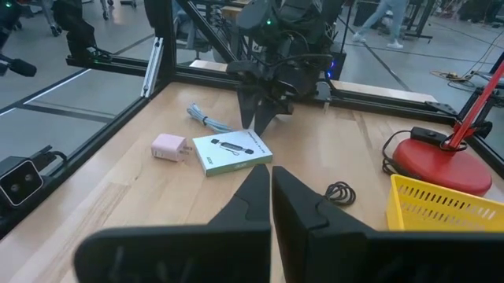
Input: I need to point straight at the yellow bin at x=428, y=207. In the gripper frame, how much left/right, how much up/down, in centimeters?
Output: 23.7 to the right, then 15.7 down
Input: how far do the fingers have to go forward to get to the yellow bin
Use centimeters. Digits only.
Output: 20.6
